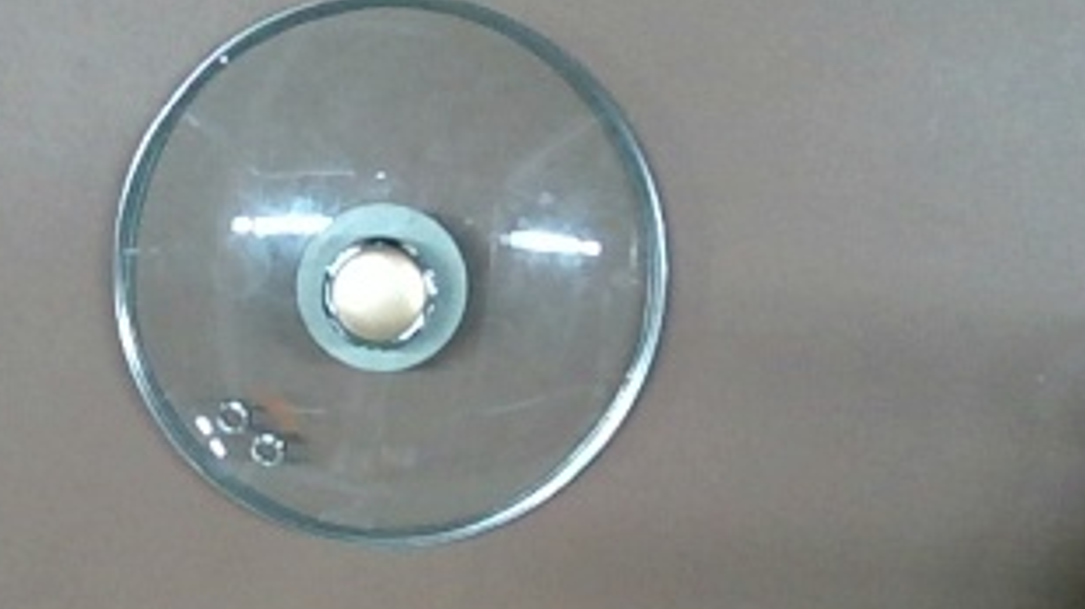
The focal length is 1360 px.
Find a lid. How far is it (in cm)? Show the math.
Position in the image: (390, 243)
Opposite edges: (117, 269), (663, 269)
Size in the image = 663 − 117 = 546 px
True size ≈ 23.9 cm
Depth = focal length × true size ÷ size in the image = 1360 × 23.9 ÷ 546 = 59.5 cm
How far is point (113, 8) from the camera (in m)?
0.58
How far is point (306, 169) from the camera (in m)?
0.59
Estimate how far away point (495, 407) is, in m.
0.60
